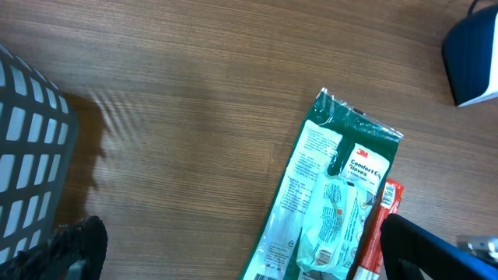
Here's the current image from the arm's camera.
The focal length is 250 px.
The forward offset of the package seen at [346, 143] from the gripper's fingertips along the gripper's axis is 22 cm.
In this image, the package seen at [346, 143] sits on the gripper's right.
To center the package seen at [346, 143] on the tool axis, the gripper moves 13 cm right and 7 cm down.
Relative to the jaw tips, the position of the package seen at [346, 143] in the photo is higher.
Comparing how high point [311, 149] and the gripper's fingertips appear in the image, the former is higher.
